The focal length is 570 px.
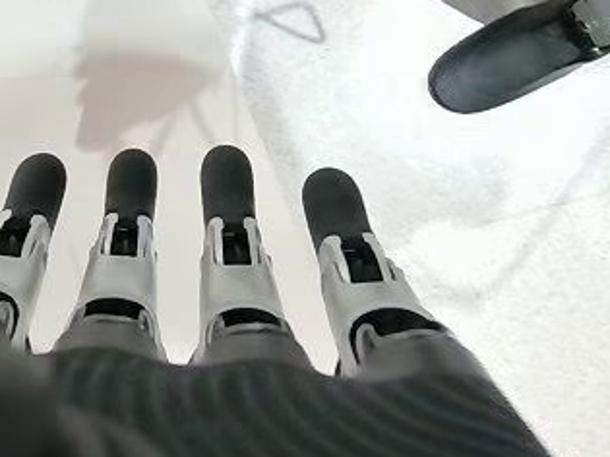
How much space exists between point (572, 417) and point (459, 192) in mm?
234

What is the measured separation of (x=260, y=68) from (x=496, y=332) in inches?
12.92

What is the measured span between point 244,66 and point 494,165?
237 mm

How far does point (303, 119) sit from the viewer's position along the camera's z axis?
1.874 feet

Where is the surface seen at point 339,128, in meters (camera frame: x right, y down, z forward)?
(0.031, -0.095, 0.572)

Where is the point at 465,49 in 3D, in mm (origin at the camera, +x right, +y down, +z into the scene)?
(128, -151, 527)

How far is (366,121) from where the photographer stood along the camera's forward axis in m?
0.569

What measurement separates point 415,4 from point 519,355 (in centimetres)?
33.5

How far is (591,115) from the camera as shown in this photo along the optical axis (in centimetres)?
55.6

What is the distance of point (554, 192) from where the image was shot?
577 millimetres

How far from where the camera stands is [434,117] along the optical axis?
0.564 metres

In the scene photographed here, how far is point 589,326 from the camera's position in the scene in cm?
61.0

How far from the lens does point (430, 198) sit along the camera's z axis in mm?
584

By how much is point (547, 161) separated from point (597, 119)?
4.9cm

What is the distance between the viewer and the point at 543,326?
2.008 ft

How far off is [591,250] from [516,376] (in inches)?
5.32

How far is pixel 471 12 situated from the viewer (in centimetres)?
53.7

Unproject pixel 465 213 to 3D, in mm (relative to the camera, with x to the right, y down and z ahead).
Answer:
(138, -15, 586)
